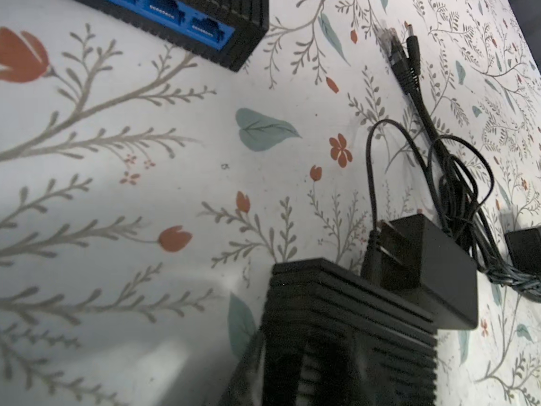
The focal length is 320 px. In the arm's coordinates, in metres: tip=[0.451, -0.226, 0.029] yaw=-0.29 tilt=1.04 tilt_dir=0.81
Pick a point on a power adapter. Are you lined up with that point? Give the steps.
Power adapter: pixel (424, 269)
Where the gripper would land if it went straight down: (304, 354)
Offset right in the image ~ 0.061 m
Offset up in the image ~ 0.027 m
Image right, in the arm's axes = (cos(yaw), sin(yaw)) = (cos(-0.29), sin(-0.29)) = (0.958, -0.286)
Image up, in the arm's axes = (-sin(yaw), cos(yaw)) = (0.286, 0.958)
Move = offset right * image right + offset up * image up = 0.061 * (0.958, -0.286) + 0.027 * (0.286, 0.958) = (0.066, 0.008) m
Target = tip + move = (0.451, -0.226) + (0.066, 0.008) = (0.517, -0.218) m
Length of the move = sqrt(0.066**2 + 0.008**2) = 0.066 m
Lined up (within 0.02 m)? 0.066 >= 0.02, so no
